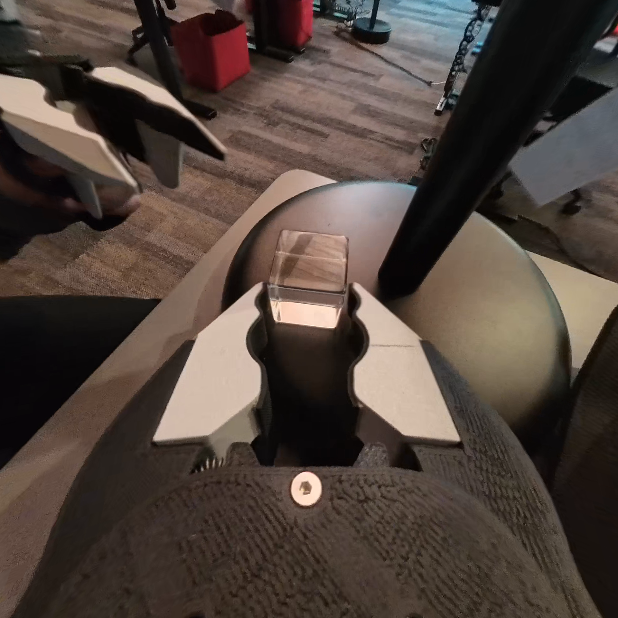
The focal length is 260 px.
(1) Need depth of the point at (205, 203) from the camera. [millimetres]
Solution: The camera is 1244 millimetres from the point at (205, 203).
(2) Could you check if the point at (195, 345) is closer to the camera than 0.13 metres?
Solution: Yes.
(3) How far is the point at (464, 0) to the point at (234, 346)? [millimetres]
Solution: Looks like 5542 millimetres.
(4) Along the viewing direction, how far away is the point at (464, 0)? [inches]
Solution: 131.9 inches from the camera.
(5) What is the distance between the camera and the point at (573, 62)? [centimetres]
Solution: Somewhere near 7.3 centimetres.
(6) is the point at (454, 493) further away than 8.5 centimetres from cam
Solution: No.
